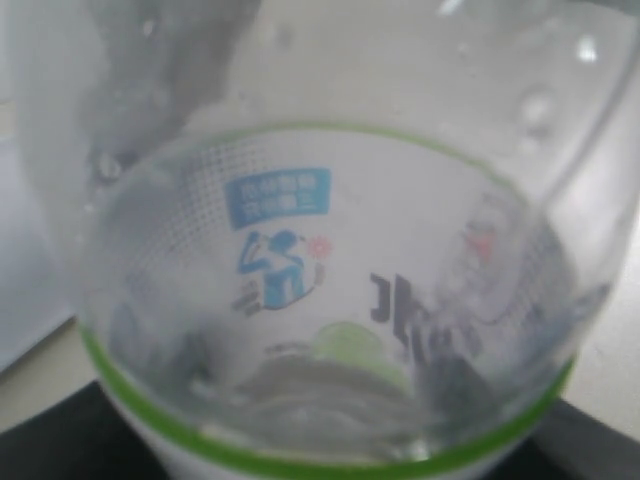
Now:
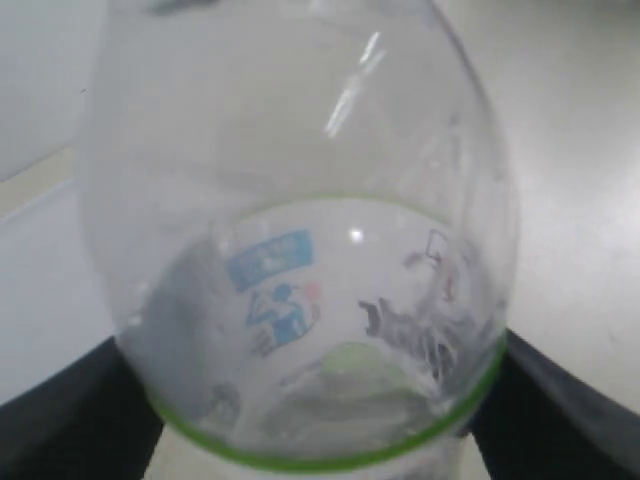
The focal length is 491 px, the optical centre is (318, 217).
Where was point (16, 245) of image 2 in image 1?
out of view
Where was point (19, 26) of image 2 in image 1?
out of view
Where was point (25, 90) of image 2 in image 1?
out of view
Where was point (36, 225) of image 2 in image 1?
out of view
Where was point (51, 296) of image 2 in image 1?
out of view
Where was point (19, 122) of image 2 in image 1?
out of view
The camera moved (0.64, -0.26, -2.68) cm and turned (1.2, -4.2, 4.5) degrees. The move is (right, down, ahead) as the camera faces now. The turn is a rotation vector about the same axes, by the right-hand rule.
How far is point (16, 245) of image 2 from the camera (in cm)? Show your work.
Same point in image 1: out of view, so can't triangulate
Estimated depth ≈ 38.6 cm
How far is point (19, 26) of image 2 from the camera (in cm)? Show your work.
Same point in image 1: out of view, so can't triangulate
Estimated depth ≈ 46.0 cm
